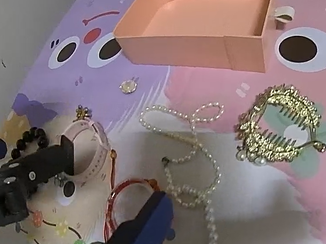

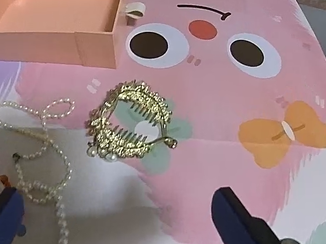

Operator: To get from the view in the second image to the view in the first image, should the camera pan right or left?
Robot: left
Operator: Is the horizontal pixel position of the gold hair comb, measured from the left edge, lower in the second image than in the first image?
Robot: yes
